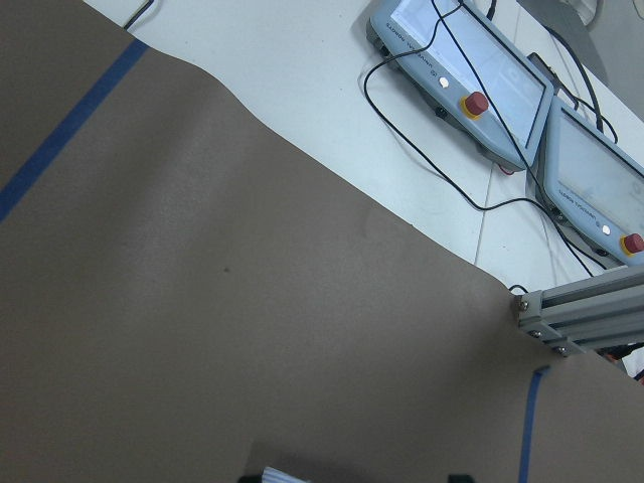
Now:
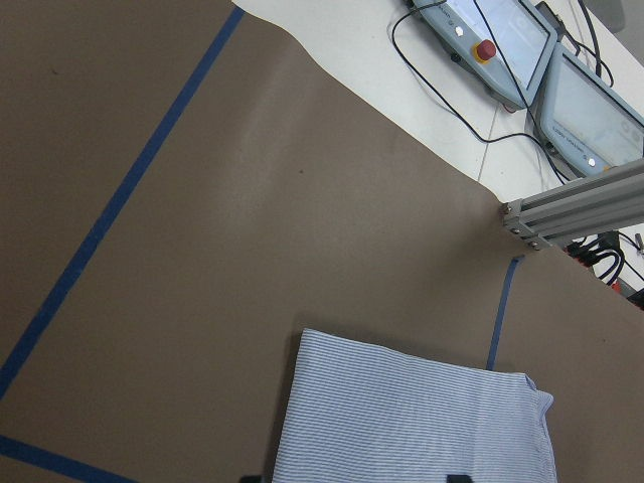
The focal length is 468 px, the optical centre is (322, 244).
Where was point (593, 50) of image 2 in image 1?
[591, 105]
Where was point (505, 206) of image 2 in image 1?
[519, 300]
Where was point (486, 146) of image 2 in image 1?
[483, 215]
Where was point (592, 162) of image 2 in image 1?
[606, 230]
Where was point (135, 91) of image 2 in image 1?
out of view
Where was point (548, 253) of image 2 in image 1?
[580, 360]
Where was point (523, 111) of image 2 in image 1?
[523, 172]
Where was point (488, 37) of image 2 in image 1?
[478, 89]
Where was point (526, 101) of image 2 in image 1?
[526, 161]
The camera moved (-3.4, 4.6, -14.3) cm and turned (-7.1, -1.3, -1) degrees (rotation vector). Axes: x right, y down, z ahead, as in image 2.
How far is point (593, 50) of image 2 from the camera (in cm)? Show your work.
Match in image 1: (591, 105)
Lens distortion: small
With the camera's turn undone = (591, 105) rotated by (7.1, 1.3, 1) degrees = (621, 42)
Shift in x = 621 − 593 = 28 px
Pixels from centre = 621 − 322 = 299 px
Depth = (focal length × move right − pixels from centre × move ahead) ÷ shift = (468 × (-3.4) − 299 × (-14.3)) ÷ 28 = (-1591.2 − (-4275.7)) ÷ 28 = 2684.5 ÷ 28 = 95.9 cm
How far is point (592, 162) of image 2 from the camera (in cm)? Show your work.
Match in image 1: (606, 230)
Lens distortion: small
With the camera's turn undone = (606, 230) rotated by (7.1, 1.3, 1) degrees = (625, 176)
Shift in x = 625 − 592 = 33 px
Pixels from centre = 625 − 322 = 303 px
Depth = (focal length × move right − pixels from centre × move ahead) ÷ shift = (468 × (-3.4) − 303 × (-14.3)) ÷ 33 = (-1591.2 − (-4332.9)) ÷ 33 = 2741.7 ÷ 33 = 83.1 cm
